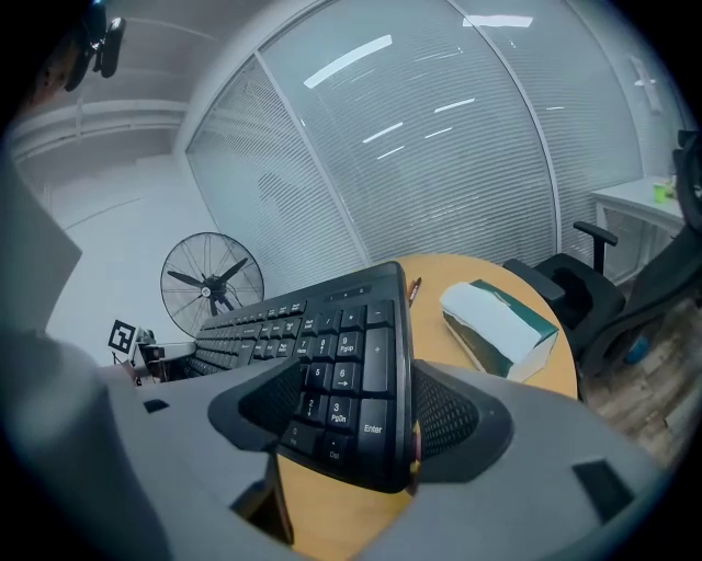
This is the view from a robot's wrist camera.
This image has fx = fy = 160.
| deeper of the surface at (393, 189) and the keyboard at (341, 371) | the surface at (393, 189) |
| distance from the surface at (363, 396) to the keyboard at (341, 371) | 0.7in |
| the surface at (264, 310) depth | 5.4in |
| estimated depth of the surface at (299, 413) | 3.1in |
